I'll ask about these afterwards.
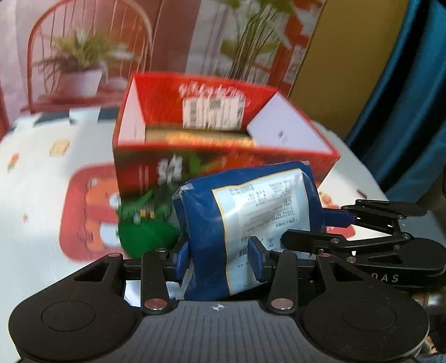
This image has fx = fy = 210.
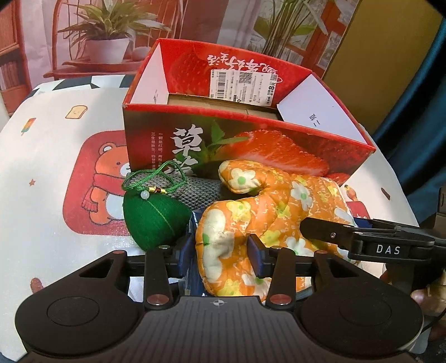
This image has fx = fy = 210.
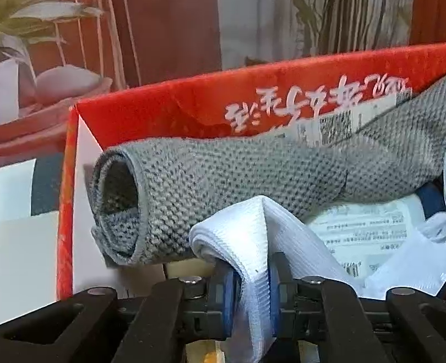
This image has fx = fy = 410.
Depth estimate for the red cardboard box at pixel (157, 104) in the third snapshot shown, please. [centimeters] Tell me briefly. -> About 23.8cm.
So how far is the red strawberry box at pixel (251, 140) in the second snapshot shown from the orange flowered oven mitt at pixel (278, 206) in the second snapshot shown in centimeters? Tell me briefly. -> Estimated: 6.9cm.
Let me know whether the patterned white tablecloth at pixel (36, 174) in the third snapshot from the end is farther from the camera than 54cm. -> No.
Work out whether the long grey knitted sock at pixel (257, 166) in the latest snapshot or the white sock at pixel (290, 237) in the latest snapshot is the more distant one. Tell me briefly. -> the long grey knitted sock
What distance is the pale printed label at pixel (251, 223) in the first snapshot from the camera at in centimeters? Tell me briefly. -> Roughly 15.5cm.
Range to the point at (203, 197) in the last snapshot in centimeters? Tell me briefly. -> I'd say 19.7cm.
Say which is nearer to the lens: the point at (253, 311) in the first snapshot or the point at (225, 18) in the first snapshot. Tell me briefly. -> The point at (253, 311) in the first snapshot is closest.
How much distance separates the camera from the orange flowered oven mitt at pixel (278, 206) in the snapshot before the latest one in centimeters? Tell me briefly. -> Close to 18.9cm.
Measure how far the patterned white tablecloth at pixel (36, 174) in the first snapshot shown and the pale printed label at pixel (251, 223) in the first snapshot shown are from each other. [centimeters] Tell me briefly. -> Just about 37.7cm.
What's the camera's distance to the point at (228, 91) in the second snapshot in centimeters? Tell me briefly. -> The depth is 37.3cm.
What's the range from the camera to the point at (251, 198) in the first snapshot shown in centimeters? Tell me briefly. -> 15.7cm, roughly.
